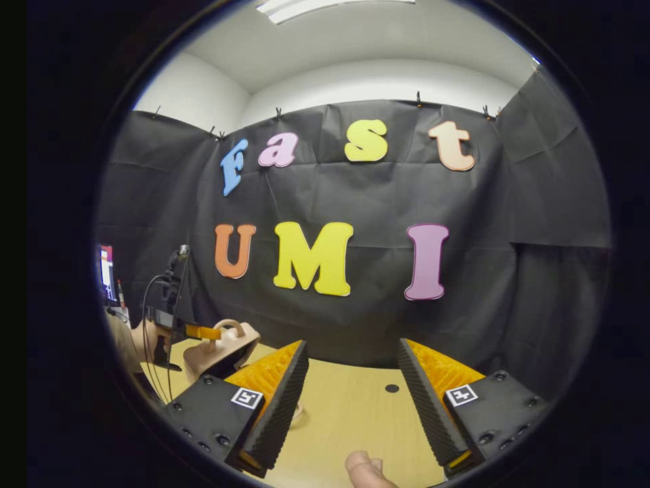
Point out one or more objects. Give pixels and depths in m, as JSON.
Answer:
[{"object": "bare worktop", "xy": [352, 420], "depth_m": 0.472}]

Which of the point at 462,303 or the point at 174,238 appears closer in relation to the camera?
the point at 462,303

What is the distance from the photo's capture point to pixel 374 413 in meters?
0.506

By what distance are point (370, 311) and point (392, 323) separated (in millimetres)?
103

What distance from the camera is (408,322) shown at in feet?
2.489

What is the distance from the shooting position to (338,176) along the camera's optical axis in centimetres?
90.8

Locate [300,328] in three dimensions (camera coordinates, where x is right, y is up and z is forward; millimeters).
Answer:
(-111, -409, 901)

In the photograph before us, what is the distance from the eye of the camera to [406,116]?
850 mm

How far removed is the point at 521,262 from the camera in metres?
0.671

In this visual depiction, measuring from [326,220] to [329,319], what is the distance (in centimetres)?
45.7

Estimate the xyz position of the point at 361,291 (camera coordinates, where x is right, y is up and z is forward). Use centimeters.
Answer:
(14.0, -20.5, 82.5)

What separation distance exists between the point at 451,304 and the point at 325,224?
613 mm

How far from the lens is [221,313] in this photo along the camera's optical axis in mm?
1102

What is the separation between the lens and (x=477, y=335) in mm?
665

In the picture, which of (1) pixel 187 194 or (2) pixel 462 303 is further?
(1) pixel 187 194

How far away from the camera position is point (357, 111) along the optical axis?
0.922 meters

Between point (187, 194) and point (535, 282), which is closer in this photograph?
point (535, 282)

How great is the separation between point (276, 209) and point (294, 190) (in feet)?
0.413
